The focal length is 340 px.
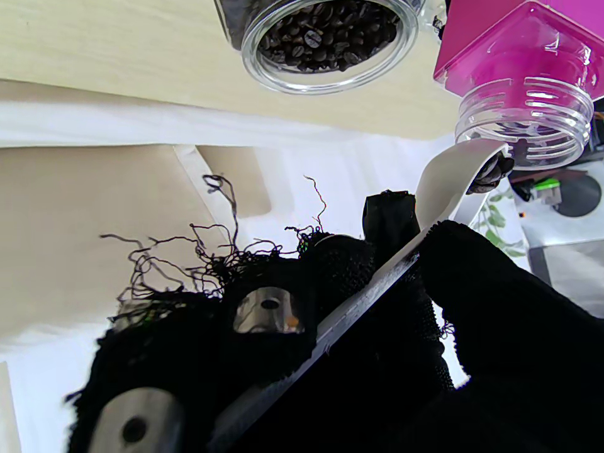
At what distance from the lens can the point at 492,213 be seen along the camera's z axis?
3.203 ft

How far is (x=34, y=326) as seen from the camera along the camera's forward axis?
14.02 inches

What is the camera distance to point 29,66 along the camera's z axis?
0.38m

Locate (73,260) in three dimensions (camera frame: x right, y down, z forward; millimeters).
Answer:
(-243, 37, 389)

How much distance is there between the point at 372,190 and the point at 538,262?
8.835 ft

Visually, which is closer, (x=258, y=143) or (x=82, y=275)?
(x=82, y=275)

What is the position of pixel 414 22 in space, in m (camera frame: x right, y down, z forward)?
(0.059, -0.107, 0.174)

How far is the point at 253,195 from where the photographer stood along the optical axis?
54.3cm

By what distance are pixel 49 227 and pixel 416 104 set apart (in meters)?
0.60

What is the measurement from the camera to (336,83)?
221 mm

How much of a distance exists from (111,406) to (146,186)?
1.450 feet

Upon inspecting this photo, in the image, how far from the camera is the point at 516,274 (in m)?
0.07

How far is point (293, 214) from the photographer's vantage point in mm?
580

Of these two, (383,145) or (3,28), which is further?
(383,145)

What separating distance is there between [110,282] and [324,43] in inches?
13.64

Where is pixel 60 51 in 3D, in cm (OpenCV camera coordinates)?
(-24.4, -17.7, 36.9)

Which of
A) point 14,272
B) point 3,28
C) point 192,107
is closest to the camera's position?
point 3,28

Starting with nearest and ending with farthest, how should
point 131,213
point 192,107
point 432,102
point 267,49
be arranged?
point 267,49 < point 131,213 < point 192,107 < point 432,102

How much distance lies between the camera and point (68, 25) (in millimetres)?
333

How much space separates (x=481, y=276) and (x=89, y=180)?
45.5 cm

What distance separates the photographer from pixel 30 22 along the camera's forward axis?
0.32m

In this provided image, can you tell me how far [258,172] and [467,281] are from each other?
1.666ft
